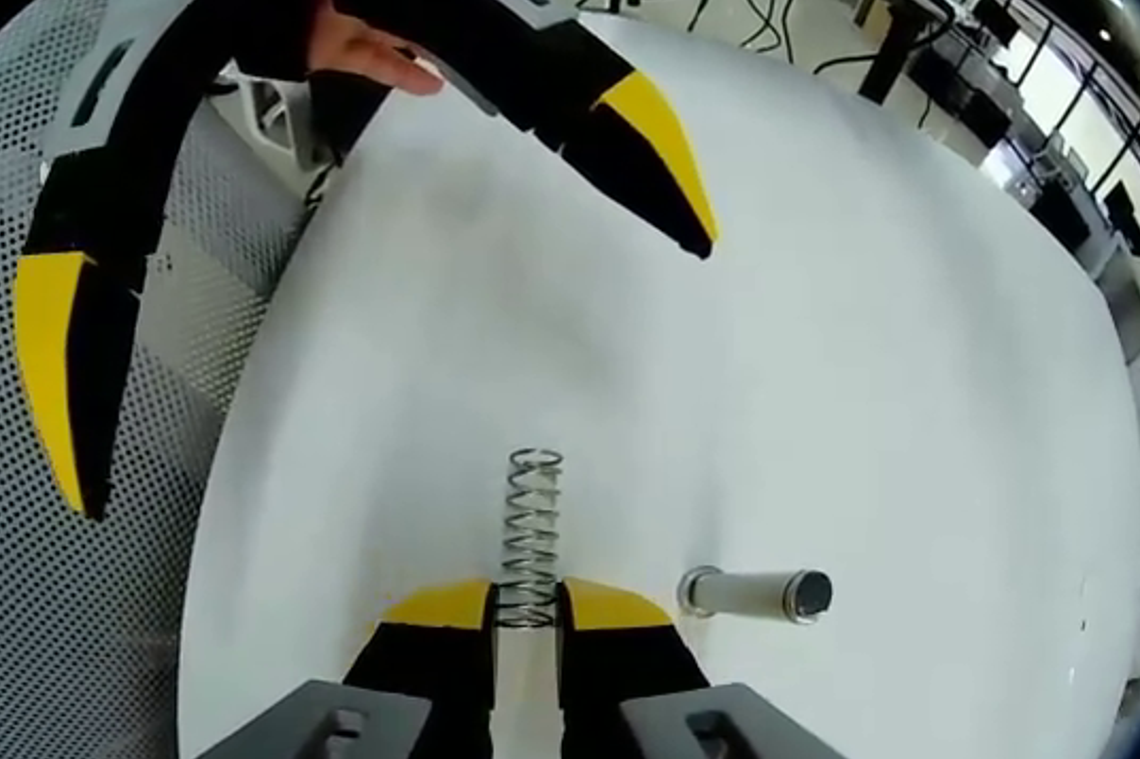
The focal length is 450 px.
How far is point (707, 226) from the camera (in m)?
0.099
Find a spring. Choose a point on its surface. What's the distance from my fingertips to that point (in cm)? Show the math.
Where the fingertips would meet: pixel (525, 594), depth: about 12.5 cm
Spring: pixel (537, 511), depth: about 12.9 cm
Ahead = object depth - fingertip depth = 12.9 - 12.5 = 0.4 cm
Right of the fingertips: about 0.3 cm
Down from the fingertips: about -2.6 cm
Straight-line distance = sqrt(ahead^2 + right^2 + down^2) = sqrt(0.4^2 + 0.3^2 + (-2.6)^2) = 2.6 cm
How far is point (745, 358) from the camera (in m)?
0.151
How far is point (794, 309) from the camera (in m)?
0.161
